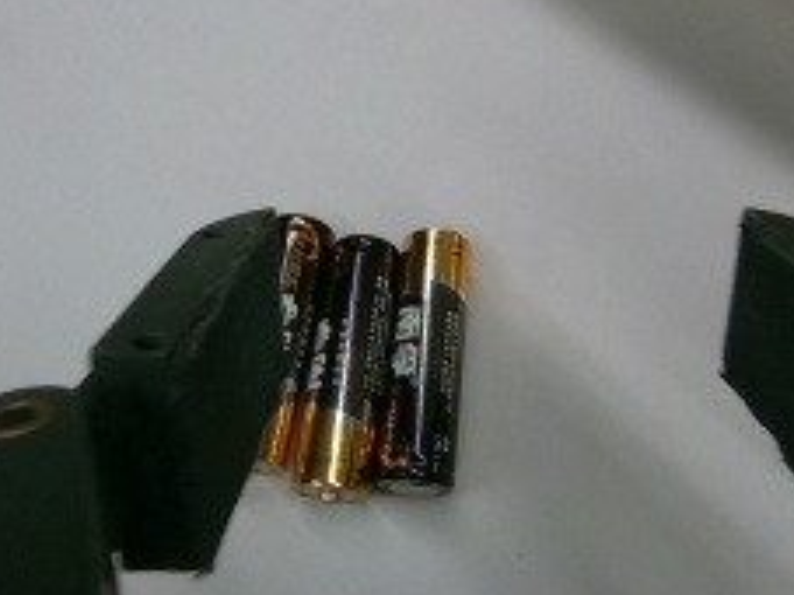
The battery seen at x=421, y=369 measures 0.013 m across.
From one end to the other, the battery seen at x=421, y=369 is roughly 0.050 m.
In camera coordinates, the battery seen at x=421, y=369 has a depth of 0.137 m.
